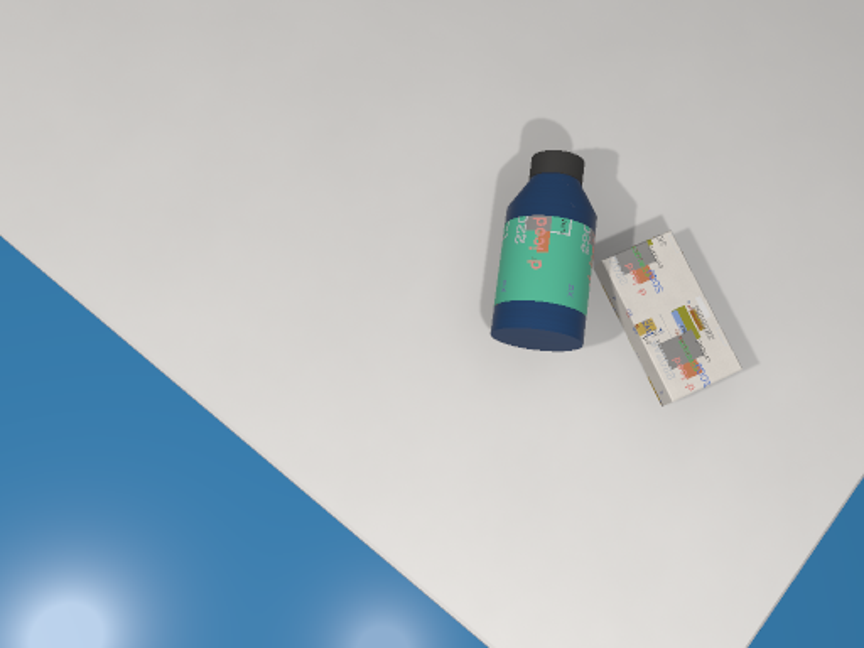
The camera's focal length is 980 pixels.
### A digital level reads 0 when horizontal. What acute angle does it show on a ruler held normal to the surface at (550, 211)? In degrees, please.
79 degrees.

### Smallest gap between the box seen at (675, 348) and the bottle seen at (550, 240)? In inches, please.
0.3 inches.

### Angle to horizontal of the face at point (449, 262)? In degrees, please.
0 degrees.

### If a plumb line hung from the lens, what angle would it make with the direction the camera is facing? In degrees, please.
14 degrees.

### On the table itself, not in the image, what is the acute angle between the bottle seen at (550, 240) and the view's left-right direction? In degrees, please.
82 degrees.

